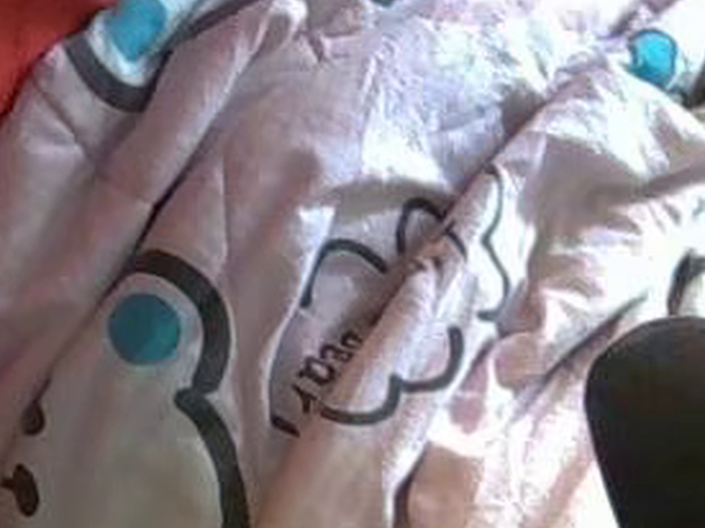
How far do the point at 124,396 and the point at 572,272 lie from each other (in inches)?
6.78

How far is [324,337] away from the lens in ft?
1.195

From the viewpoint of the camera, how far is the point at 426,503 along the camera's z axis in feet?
1.134

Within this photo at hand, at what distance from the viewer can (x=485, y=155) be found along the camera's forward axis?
0.402 meters

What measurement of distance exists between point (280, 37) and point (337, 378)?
12.3 centimetres

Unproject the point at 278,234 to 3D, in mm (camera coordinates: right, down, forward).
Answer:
(-26, -10, 359)

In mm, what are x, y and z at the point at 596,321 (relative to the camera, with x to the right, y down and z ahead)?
(88, 22, 398)

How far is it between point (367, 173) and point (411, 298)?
4.7 centimetres

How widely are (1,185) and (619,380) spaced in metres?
0.296

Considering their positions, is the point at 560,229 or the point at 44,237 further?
the point at 560,229

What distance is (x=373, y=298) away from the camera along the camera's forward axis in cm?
37.3

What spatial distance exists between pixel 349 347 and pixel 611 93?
0.469ft

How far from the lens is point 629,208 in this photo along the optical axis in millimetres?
415

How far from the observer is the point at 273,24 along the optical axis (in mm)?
372

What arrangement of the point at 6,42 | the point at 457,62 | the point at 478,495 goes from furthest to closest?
1. the point at 457,62
2. the point at 478,495
3. the point at 6,42

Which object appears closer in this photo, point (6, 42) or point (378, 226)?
point (6, 42)

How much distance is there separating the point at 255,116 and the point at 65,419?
0.131m

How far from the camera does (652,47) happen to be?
1.447 ft

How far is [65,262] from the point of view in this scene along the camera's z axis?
0.363 m

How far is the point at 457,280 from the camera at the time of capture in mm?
372

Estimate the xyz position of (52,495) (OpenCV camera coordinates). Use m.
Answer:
(-0.114, 0.089, 0.379)

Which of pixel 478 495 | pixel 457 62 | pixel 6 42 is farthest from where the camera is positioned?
pixel 457 62
